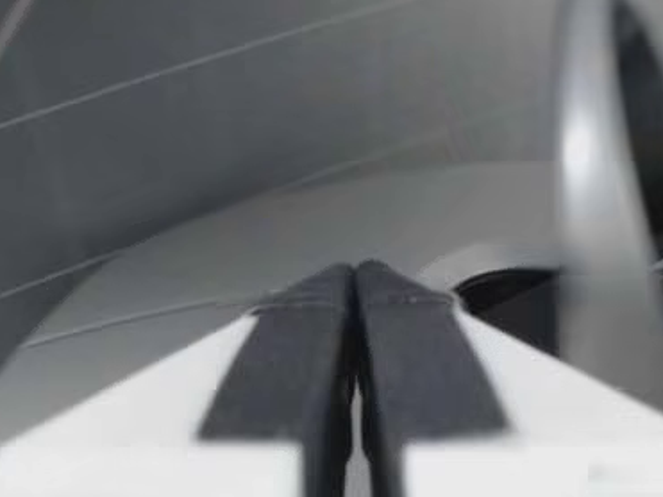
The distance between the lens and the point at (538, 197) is 30.7cm.
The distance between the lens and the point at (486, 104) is 37.9cm.
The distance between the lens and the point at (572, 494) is 6.3cm.
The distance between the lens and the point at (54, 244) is 33.7cm.
